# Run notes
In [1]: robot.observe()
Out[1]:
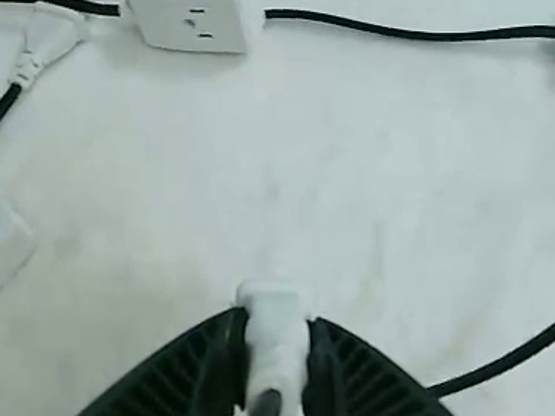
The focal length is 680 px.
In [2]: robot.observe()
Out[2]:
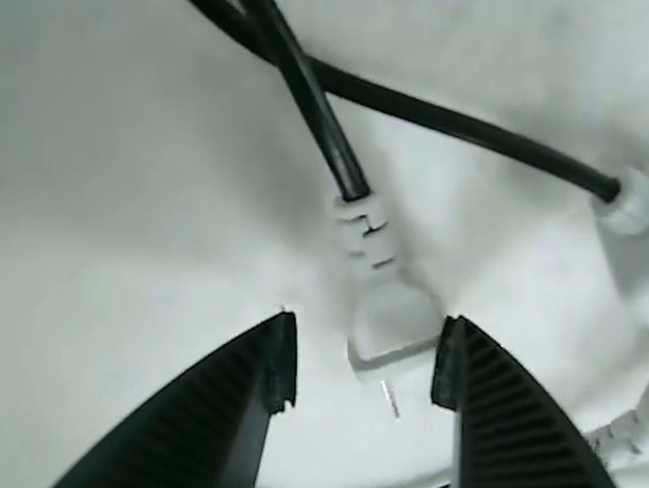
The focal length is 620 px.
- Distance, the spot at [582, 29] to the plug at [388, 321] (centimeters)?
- Approximately 6 centimetres
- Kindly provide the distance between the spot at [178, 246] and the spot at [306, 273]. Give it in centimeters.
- Approximately 3 centimetres
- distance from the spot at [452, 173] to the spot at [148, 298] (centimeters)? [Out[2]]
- Approximately 7 centimetres
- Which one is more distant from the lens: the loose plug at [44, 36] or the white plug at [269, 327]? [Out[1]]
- The loose plug
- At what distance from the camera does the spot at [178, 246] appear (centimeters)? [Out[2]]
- Approximately 13 centimetres
